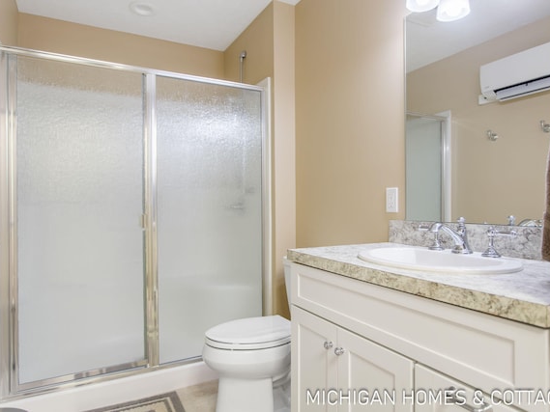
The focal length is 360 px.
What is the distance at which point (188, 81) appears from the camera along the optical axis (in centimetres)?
224

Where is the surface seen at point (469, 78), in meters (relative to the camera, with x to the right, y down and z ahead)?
(0.74, -0.49, 1.35)

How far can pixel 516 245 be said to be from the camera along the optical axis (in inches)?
45.1

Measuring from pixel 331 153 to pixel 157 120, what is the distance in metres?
1.05

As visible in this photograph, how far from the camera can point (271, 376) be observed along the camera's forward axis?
1.65m

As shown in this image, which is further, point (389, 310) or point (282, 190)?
point (282, 190)

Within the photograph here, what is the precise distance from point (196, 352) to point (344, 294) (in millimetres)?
1510

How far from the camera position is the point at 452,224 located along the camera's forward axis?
4.45 ft

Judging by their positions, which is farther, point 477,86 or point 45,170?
point 45,170

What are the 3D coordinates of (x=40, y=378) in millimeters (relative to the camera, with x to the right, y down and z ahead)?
(-1243, 915, 1912)

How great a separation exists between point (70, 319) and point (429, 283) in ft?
6.39

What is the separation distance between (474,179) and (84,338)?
6.92 feet

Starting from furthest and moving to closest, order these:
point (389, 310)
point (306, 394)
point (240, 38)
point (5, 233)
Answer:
point (240, 38), point (5, 233), point (306, 394), point (389, 310)

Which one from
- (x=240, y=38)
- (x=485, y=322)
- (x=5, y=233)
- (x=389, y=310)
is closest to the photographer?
(x=485, y=322)

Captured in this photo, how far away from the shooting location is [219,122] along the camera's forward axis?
234 cm

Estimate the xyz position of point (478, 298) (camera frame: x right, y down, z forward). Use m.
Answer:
(0.40, 0.18, 0.70)

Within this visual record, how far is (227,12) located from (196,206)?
138cm

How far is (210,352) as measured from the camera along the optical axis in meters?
1.62

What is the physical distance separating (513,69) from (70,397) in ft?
8.20

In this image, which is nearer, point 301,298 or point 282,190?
point 301,298

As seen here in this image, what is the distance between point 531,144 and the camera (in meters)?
1.15

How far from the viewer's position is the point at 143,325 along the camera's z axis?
6.99ft

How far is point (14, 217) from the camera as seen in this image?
6.08 feet
